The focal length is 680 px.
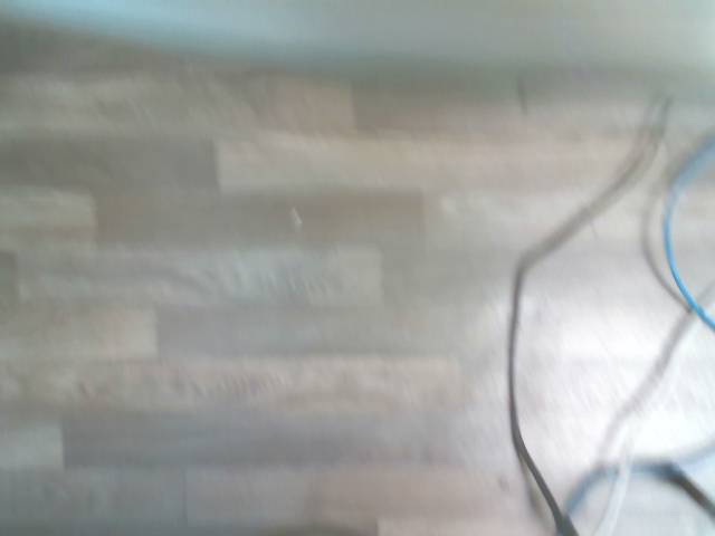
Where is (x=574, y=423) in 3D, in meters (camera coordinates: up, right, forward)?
(-0.200, 0.267, 0.845)

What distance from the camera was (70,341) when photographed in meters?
0.835

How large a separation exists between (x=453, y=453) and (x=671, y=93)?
51.5cm

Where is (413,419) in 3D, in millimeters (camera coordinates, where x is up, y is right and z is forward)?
(-195, 68, 843)

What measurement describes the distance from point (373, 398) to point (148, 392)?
278 millimetres

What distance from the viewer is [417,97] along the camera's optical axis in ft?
2.700

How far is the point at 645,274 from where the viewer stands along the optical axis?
83.8 cm

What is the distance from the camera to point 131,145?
2.691 feet

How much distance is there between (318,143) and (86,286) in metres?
0.332

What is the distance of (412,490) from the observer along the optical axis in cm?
84.7

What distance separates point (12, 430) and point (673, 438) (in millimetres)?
815

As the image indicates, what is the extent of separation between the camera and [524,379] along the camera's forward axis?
2.763ft

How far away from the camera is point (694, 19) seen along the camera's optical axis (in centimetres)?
82.3

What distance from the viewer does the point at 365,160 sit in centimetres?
82.5

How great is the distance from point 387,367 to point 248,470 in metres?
0.214

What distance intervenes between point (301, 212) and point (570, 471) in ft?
1.520

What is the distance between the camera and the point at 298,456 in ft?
2.767

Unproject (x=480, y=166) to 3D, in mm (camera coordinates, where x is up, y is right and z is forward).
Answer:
(117, 149, 828)
